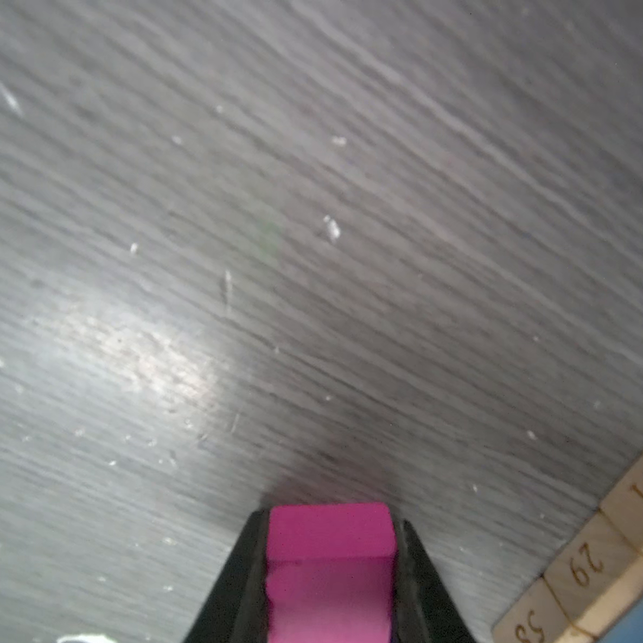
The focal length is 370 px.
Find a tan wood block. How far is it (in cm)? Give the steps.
Location: (600, 575)
Edge pixels: (566, 613), (629, 543)
Apparent size = √((629 − 566)² + (613 − 543)²) = 94 px
Physical size ≈ 2.4 cm
Depth = focal length × physical size / apparent size = 370 × 2.4 / 94 = 9.4 cm
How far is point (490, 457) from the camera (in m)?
0.09
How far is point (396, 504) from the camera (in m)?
0.09
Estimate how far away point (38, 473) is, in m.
0.09
